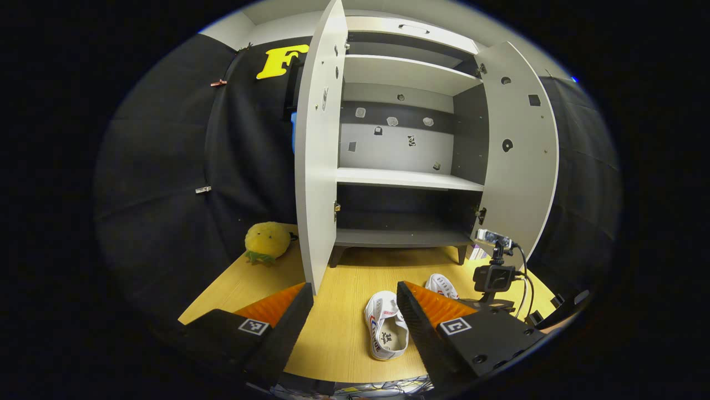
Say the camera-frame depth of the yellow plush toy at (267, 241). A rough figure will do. It's about 52 cm away.
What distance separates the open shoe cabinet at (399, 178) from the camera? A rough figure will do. About 46 cm from the camera.
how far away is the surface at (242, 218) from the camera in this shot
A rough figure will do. The depth is 85 cm.
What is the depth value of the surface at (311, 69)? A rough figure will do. 16 cm or so.
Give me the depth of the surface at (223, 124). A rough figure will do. The depth is 69 cm.
